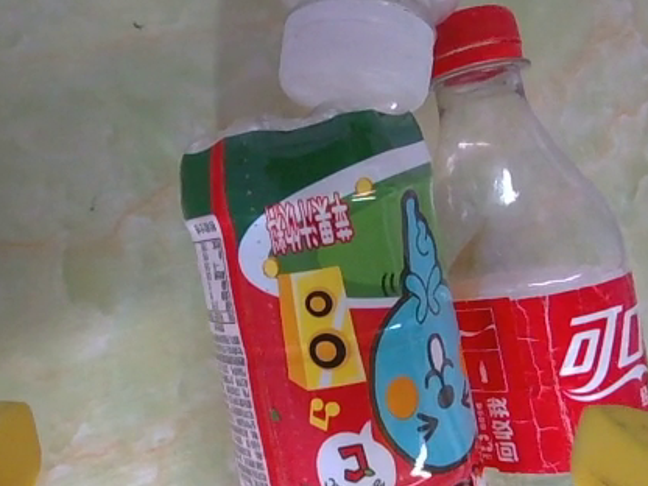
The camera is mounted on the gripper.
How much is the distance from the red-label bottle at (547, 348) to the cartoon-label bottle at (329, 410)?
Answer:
Just about 63 mm.
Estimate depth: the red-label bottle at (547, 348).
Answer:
Its depth is about 159 mm.
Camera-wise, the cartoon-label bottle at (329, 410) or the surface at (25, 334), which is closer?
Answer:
The cartoon-label bottle at (329, 410), I think.
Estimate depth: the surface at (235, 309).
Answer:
About 135 mm from the camera.
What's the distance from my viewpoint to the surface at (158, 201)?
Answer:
I'd say 170 mm.
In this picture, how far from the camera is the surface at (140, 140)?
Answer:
The camera is 168 mm from the surface at (140, 140).
